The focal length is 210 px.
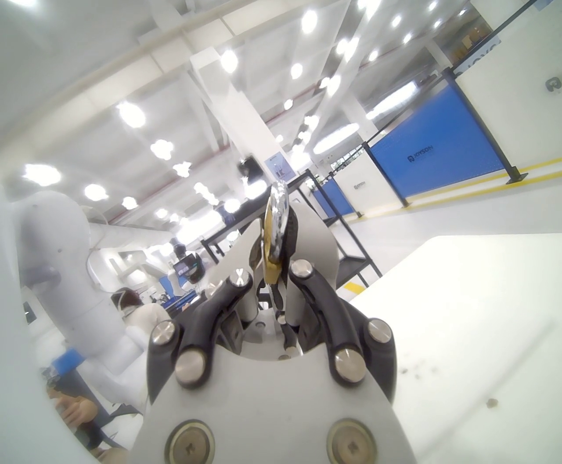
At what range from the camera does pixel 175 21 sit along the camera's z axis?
3.15 metres

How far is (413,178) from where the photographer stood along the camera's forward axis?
8.469ft

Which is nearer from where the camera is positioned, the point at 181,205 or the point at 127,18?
the point at 127,18

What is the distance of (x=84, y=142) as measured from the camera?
12.674 ft

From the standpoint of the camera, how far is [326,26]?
173.79 inches

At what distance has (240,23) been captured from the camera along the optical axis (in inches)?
136.26

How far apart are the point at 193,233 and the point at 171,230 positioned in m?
0.83

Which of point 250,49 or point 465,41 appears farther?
point 465,41

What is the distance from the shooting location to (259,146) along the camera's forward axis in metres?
4.39

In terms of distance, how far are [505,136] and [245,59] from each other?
4490 mm

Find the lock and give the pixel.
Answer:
(275,227)

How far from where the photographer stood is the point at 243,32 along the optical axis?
347.3 cm

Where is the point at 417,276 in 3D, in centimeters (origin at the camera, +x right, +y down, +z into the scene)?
(34.6, 13.9, 53.0)

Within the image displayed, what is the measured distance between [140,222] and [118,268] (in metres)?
1.48

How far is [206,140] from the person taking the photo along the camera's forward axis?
18.576 feet

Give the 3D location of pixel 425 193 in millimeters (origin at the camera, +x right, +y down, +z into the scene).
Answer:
(1783, -353, 2577)

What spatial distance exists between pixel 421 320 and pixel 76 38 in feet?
15.97

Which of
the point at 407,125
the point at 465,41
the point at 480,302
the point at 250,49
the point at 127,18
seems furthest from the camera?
the point at 465,41
